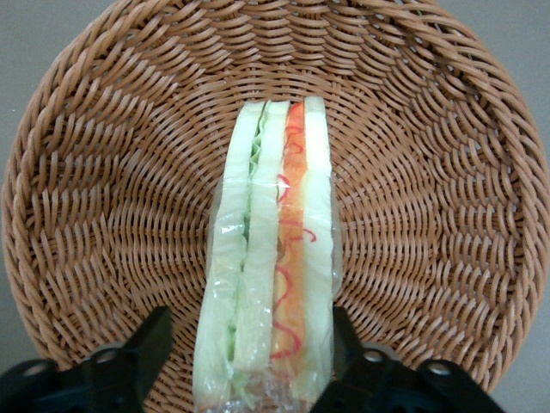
<question>Of right or left, which half of the picture lacks the part of the round reddish-brown wicker basket at pixel x=102, y=197?
A. right
B. left</question>
<answer>A</answer>
<question>Which way should the round reddish-brown wicker basket at pixel x=102, y=197 slide to get farther from the centre of the photo, left or right?
A. left
B. right</question>
<answer>A</answer>
